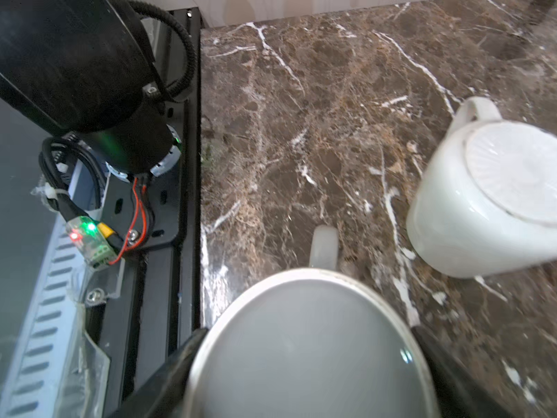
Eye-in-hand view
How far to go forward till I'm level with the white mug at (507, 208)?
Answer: 0.051 m
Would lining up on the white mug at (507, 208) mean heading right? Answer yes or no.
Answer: yes
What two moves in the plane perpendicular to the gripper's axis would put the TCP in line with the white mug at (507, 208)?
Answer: right 0.106 m; up 0.031 m
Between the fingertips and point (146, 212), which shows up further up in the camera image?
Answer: point (146, 212)
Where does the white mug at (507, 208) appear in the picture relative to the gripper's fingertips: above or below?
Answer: above
